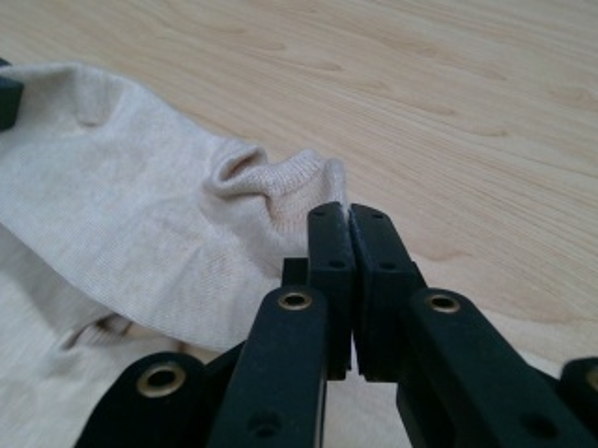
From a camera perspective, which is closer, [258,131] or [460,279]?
[460,279]

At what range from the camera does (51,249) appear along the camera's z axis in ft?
0.447

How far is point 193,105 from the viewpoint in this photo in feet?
0.837

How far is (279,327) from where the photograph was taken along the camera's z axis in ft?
0.214

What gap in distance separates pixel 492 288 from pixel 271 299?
0.431 feet

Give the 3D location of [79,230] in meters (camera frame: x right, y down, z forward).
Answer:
(-0.074, 0.002, 0.139)

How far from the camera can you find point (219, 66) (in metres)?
0.285

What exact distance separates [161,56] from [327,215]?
24.9 centimetres

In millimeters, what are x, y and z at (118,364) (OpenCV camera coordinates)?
(-58, 45, 132)

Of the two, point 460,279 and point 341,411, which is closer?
point 341,411

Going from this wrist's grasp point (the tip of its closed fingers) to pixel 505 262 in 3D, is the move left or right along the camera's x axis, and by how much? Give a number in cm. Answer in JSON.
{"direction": "right", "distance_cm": 7.9}

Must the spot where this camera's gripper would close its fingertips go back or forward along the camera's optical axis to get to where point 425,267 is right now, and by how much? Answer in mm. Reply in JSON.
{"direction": "forward", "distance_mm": 64}

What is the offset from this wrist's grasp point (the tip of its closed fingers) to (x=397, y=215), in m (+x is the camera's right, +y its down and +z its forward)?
(0.035, -0.011, 0.083)

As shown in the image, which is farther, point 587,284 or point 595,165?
point 595,165

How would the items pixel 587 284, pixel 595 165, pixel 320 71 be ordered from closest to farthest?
pixel 587 284
pixel 595 165
pixel 320 71

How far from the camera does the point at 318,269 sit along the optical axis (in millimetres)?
78

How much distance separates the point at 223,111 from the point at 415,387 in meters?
0.216

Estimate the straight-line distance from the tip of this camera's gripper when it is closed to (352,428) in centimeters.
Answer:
6.7

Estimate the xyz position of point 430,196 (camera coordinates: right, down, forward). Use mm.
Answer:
(66, -14, 203)

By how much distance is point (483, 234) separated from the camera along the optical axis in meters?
0.187

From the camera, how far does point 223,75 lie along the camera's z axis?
27.6 cm

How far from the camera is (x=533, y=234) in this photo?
187mm

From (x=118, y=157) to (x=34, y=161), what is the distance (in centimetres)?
2.9

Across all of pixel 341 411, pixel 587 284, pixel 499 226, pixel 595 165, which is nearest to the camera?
pixel 341 411

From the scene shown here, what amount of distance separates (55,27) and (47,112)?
0.221 m

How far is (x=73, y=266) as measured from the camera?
0.433ft

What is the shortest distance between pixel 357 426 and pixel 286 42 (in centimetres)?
26.8
